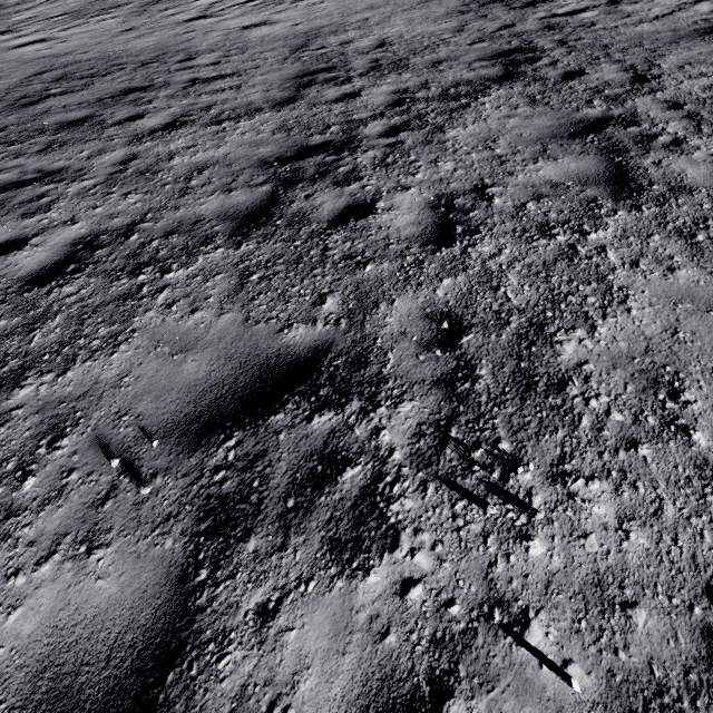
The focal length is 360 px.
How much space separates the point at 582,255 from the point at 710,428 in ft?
5.66

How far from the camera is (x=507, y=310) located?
112 inches

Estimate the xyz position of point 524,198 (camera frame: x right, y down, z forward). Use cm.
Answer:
(183, -172, 390)

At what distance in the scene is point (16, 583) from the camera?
193cm

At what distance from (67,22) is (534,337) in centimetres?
2031

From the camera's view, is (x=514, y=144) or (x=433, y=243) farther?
(x=514, y=144)

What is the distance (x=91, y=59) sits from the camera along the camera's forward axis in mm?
10016

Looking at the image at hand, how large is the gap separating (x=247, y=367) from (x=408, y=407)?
1245 millimetres

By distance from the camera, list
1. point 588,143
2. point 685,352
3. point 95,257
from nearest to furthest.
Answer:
point 685,352, point 95,257, point 588,143

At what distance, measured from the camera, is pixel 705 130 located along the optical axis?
4629mm

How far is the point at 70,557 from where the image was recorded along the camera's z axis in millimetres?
1984

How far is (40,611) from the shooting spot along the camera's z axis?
6.03ft

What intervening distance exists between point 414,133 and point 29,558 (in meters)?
6.16

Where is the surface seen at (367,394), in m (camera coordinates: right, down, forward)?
(0.07, 0.26, 2.45)

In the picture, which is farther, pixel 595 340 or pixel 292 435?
pixel 595 340

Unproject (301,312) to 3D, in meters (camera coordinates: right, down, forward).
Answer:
(-0.47, -0.37, 3.04)

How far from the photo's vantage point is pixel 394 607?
1.71 metres

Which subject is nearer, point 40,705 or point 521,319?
point 40,705

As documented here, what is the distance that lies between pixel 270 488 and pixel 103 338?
84.1 inches

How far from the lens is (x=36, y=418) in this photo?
259 cm

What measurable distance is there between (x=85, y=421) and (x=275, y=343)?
56.5 inches

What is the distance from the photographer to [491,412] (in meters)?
2.29

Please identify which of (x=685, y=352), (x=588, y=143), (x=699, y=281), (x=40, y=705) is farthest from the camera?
(x=588, y=143)
